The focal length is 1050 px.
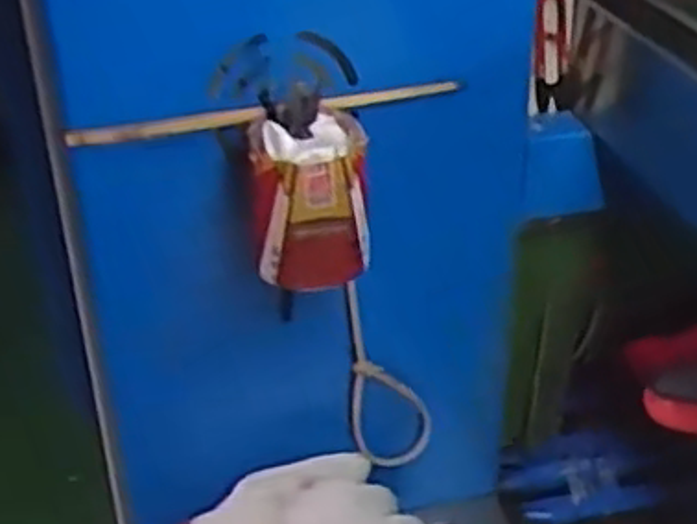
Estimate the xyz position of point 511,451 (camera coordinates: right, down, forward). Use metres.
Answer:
(0.141, 0.163, 0.895)

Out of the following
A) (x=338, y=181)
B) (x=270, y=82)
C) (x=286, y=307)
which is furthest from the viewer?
(x=286, y=307)

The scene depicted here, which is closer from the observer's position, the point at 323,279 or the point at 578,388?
the point at 323,279

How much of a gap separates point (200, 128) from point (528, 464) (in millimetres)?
444

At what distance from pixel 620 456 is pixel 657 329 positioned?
0.155m

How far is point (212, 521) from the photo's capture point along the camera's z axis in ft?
2.378

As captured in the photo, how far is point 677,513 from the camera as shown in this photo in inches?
33.72

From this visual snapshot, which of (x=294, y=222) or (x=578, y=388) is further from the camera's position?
(x=578, y=388)

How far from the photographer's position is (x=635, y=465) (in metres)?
0.895

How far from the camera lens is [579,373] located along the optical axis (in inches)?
39.59

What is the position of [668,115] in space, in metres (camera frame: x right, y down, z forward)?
(0.201, -0.092, 0.651)

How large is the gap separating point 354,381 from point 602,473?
0.281 m

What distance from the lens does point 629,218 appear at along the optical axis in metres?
0.742

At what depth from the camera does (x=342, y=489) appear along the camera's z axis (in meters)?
0.730

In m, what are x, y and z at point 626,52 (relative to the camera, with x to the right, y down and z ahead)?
(0.178, -0.134, 0.667)

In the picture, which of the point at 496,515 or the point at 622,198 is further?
the point at 496,515

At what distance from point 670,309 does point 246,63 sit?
51.7cm

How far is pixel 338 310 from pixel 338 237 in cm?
11.6

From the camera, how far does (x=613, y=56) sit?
67.8 cm

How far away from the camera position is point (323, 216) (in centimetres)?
58.2

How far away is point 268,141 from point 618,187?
0.265 m

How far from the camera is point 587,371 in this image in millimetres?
1005

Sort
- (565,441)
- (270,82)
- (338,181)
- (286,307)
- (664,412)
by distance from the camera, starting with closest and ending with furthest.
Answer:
(338,181)
(270,82)
(286,307)
(664,412)
(565,441)
